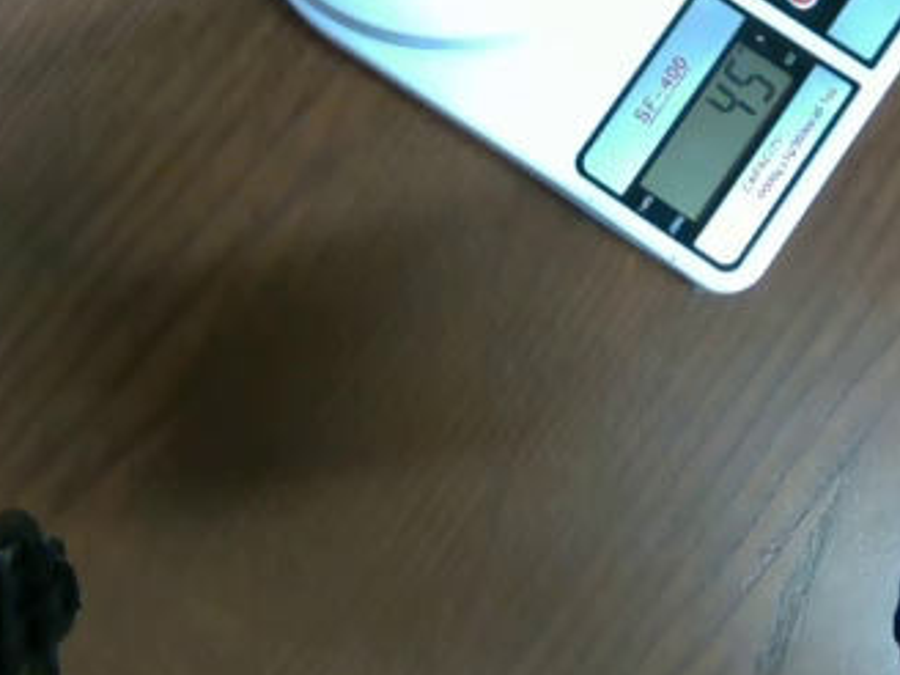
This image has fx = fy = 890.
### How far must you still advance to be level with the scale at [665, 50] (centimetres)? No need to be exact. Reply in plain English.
19 centimeters ahead.

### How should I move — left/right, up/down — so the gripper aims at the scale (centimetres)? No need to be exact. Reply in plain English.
Move the gripper 5 centimeters right and 1 centimeter up.

